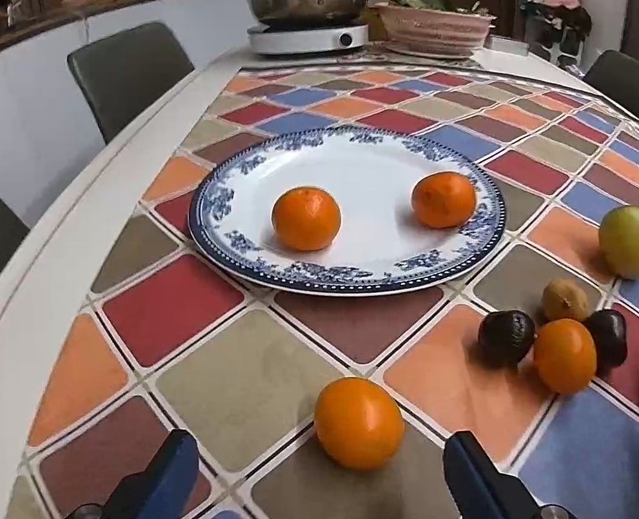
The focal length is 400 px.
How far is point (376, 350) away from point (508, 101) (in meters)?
0.483

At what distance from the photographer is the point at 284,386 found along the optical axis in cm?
17.1

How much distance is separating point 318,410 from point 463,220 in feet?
0.508

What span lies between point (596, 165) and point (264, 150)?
347 millimetres

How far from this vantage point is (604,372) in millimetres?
162

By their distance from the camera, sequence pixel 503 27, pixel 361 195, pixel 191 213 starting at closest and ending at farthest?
pixel 191 213 < pixel 361 195 < pixel 503 27

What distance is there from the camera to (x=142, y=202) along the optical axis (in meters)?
0.308

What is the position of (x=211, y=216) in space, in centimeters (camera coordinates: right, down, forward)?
(-7.2, -3.1, 26.0)

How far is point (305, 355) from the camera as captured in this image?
0.600ft

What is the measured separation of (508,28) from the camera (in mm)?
1898

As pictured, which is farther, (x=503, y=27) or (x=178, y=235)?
(x=503, y=27)

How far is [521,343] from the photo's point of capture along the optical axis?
157 millimetres

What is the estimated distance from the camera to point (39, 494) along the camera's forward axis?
12.6 cm

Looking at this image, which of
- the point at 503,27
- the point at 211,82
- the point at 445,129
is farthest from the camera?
the point at 503,27

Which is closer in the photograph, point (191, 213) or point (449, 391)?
point (449, 391)

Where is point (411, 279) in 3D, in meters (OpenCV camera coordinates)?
(0.047, 0.010, 0.199)

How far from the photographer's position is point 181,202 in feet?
0.992

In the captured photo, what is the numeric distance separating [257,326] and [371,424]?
3.53 inches

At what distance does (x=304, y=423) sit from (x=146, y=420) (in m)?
0.074

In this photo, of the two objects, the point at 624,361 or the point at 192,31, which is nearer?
the point at 624,361

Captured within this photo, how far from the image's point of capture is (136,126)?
491 millimetres

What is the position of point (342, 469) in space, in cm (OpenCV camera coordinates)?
(0.9, 8.1, 13.8)

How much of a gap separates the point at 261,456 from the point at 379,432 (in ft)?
0.170
